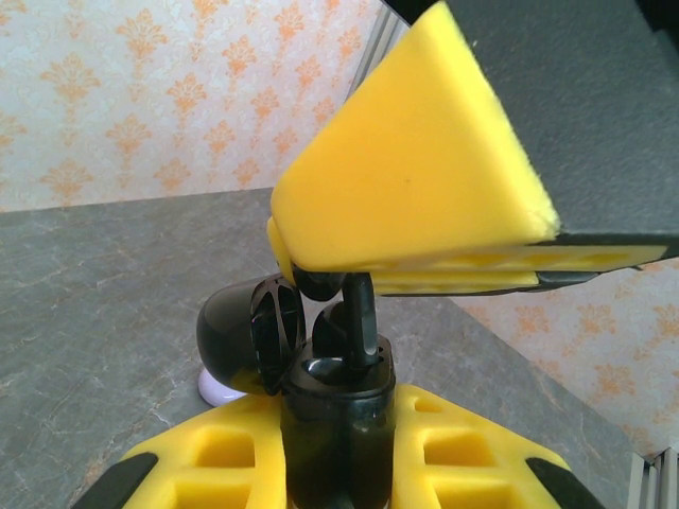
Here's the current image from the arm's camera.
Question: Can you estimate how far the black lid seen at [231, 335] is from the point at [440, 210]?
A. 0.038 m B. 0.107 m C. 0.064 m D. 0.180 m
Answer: A

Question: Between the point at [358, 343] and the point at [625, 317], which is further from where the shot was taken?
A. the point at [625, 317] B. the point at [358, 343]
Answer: A

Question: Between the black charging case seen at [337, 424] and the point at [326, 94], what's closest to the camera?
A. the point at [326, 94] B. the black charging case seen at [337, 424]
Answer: B

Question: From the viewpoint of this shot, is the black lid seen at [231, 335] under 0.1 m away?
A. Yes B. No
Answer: A

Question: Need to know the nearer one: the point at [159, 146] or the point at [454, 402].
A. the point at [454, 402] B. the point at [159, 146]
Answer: A

